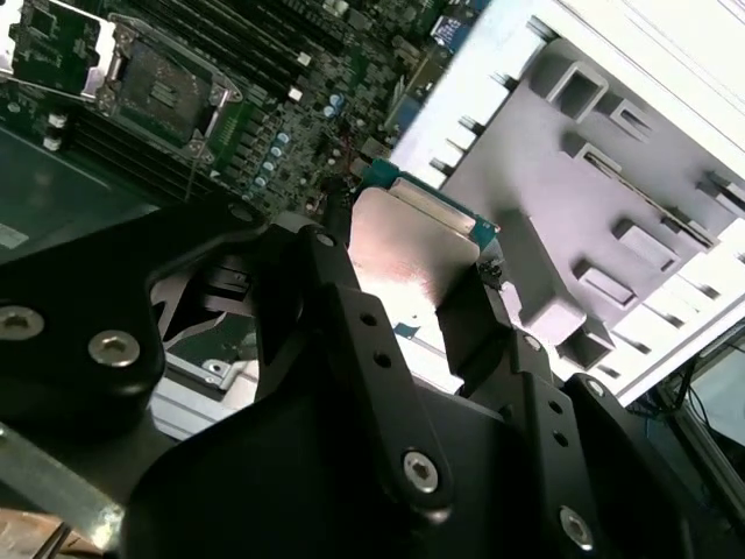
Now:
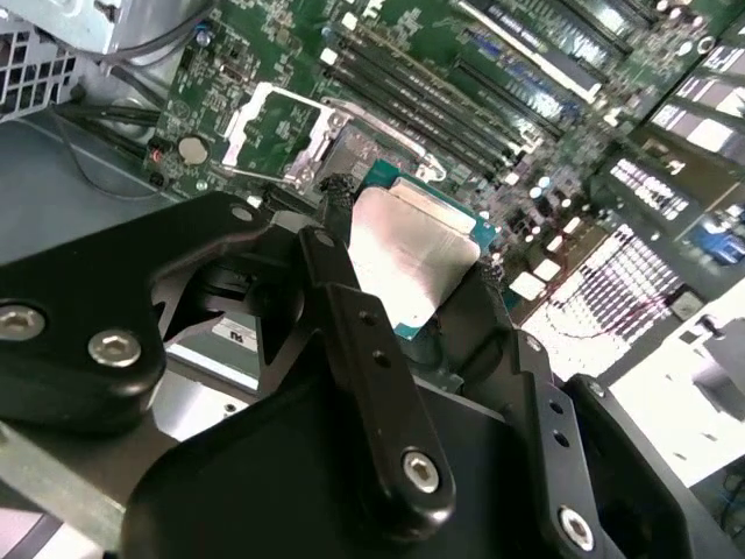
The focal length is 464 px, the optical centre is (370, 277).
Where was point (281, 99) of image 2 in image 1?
[70, 15]
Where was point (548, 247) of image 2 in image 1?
[350, 170]
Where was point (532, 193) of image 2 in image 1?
[326, 112]
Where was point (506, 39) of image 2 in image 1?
out of view
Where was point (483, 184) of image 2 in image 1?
[281, 105]
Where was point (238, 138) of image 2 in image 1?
[3, 42]
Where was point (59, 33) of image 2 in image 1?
out of view
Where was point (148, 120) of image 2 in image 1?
out of view
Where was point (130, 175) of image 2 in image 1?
out of view
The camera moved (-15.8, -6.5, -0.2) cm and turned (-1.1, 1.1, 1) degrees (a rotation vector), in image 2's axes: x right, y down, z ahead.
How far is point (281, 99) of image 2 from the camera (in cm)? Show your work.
Match in image 1: (70, 15)
Lens distortion: small
With the camera's turn undone = (70, 15) rotated by (1.1, -1.1, -1) degrees = (49, 5)
Parallax in x = 49 - 281 = -232 px
Pixels from centre = 49 - 370 = -321 px
Depth = (focal length * move right - pixels from centre * move ahead) / parallax = (464 * (-15.8) - (-321) * (-0.2)) / (-232) = (-7331.2 - 64.2) / (-232) = -7395.4 / (-232) = 31.9 cm
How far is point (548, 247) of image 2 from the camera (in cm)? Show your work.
Match in image 1: (350, 170)
Lens distortion: small
With the camera's turn undone = (350, 170) rotated by (1.1, -1.1, -1) degrees = (339, 161)
Parallax in x = 339 - 548 = -209 px
Pixels from centre = 339 - 370 = -31 px
Depth = (focal length * move right - pixels from centre * move ahead) / parallax = (464 * (-15.8) - (-31) * (-0.2)) / (-209) = (-7331.2 - 6.2) / (-209) = -7337.4 / (-209) = 35.1 cm
